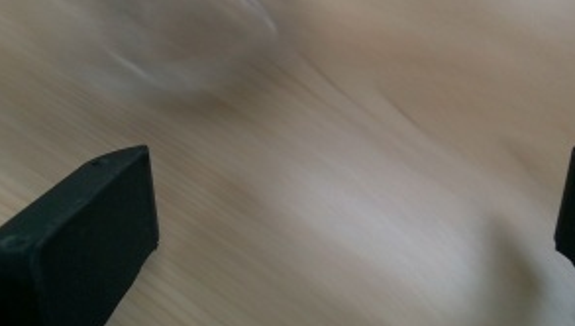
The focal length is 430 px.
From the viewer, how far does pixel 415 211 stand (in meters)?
0.116

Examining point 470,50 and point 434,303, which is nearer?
point 434,303

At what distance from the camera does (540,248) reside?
0.361 feet

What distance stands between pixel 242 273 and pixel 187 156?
1.51 inches

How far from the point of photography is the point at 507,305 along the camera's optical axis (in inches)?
4.10

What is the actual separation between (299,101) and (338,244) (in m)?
0.046

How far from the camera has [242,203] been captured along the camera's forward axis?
119 mm

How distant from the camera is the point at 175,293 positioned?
11.0cm

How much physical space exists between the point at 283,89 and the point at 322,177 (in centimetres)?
3.3

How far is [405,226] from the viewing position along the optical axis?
11.4 centimetres

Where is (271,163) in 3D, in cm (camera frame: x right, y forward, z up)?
(-0.4, 12.4, 0.0)

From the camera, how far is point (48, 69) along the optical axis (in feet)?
0.469

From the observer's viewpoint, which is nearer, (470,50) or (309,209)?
(309,209)

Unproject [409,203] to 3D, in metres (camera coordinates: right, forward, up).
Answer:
(0.034, 0.117, -0.011)

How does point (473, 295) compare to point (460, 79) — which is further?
point (460, 79)

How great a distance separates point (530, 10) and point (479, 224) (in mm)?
87

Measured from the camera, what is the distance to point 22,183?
0.411 ft
